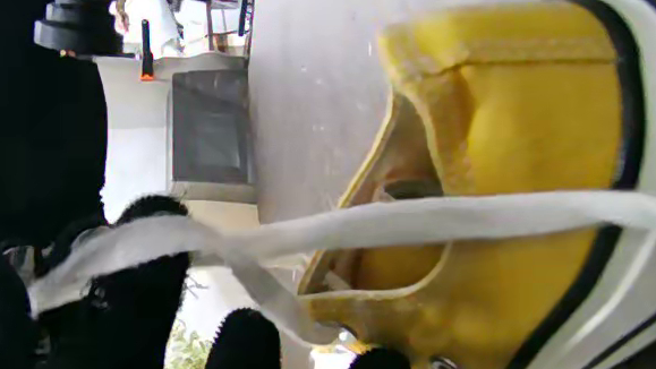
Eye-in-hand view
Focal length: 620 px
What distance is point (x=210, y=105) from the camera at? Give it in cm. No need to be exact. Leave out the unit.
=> 90
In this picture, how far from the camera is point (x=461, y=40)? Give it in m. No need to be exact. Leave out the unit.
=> 0.11
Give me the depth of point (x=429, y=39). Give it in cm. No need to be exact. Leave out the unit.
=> 11
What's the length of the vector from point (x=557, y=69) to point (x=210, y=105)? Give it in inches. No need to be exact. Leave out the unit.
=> 32
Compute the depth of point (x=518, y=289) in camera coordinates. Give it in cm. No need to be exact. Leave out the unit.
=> 12
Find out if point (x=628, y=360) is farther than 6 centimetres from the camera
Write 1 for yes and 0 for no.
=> 1
